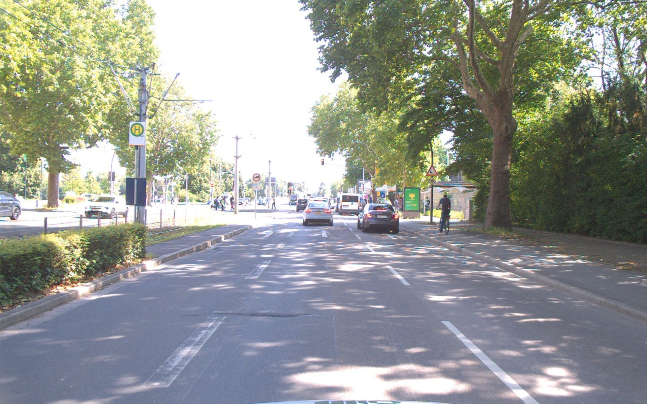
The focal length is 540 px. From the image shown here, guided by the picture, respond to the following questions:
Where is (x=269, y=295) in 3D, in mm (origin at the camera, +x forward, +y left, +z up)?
(8871, 961, -1506)

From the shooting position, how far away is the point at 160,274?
1150cm

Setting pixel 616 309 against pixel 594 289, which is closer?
pixel 616 309

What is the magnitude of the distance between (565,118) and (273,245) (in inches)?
529

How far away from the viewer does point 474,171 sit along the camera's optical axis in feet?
120

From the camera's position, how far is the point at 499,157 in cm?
2280

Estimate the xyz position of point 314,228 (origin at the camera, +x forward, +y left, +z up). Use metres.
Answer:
(29.34, 0.75, -1.53)

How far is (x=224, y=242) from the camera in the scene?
20.9 m

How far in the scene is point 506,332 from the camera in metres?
6.72

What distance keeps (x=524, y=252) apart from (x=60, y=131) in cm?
3741

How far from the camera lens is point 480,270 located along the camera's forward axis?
42.6 feet

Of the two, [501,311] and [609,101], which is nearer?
[501,311]

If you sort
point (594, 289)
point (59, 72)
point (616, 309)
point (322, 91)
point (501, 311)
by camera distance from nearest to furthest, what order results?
point (501, 311) < point (616, 309) < point (594, 289) < point (59, 72) < point (322, 91)

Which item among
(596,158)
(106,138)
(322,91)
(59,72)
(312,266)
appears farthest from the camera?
(322,91)

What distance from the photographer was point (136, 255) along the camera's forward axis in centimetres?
1296

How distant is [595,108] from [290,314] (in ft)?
62.5

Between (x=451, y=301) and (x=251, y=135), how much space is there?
4456 cm

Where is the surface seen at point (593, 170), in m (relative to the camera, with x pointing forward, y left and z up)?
(20.88, -10.15, 1.02)

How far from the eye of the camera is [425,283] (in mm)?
10610

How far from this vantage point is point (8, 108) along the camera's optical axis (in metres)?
44.4

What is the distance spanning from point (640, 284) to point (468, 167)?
25.8m

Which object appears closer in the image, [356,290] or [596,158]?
[356,290]

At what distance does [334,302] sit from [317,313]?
0.85 meters
